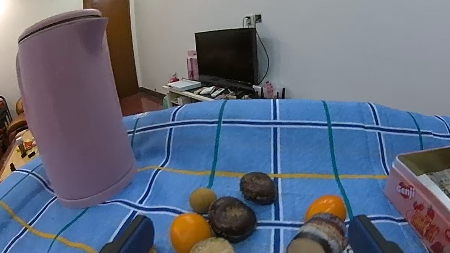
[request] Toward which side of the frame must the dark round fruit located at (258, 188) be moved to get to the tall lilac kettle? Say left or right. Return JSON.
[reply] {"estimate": "left"}
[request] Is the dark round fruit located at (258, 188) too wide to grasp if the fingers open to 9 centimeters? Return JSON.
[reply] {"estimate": false}
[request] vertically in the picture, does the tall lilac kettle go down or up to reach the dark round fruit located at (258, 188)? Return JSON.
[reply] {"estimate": "down"}
